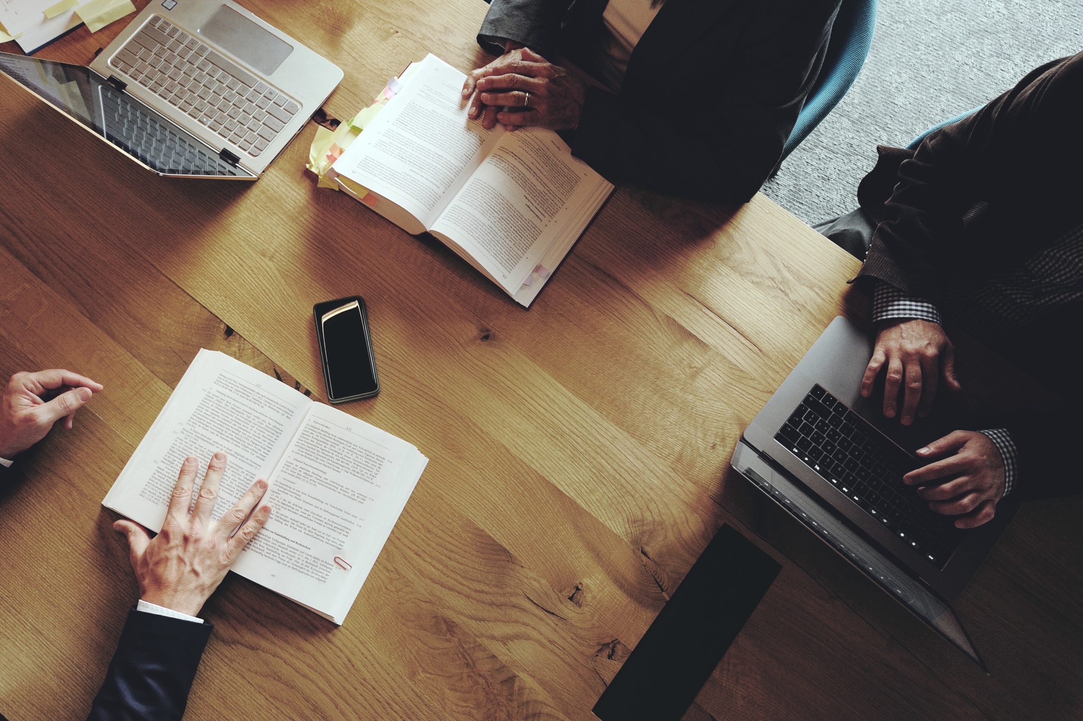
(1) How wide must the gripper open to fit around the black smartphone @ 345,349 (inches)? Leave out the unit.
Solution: 2.7
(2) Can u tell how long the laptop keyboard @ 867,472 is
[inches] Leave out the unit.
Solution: 10.3
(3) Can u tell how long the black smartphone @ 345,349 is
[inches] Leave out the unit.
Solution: 5.3
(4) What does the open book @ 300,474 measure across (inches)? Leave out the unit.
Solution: 12.8
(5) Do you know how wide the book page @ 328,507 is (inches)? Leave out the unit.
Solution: 6.3
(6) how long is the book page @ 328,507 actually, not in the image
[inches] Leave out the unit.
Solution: 9.4
